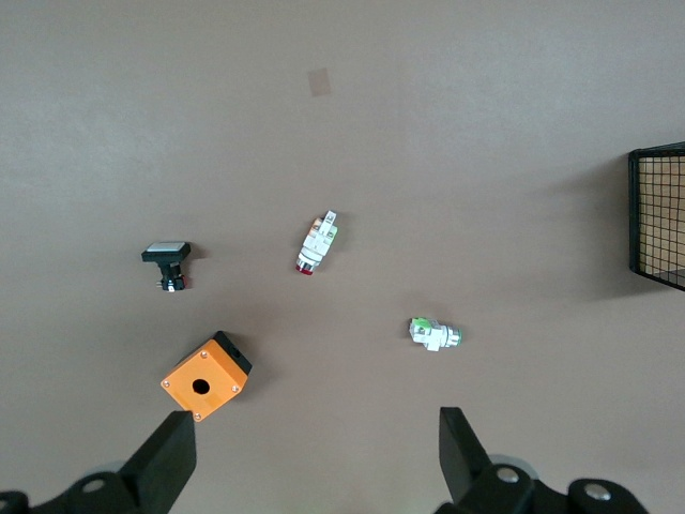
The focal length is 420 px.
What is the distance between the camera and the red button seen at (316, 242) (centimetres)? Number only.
50.2
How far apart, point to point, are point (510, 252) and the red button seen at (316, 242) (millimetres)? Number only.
252
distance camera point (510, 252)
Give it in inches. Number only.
21.2
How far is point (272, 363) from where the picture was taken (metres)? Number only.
0.575
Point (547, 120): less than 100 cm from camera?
Yep
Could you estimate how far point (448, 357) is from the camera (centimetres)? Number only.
57.3
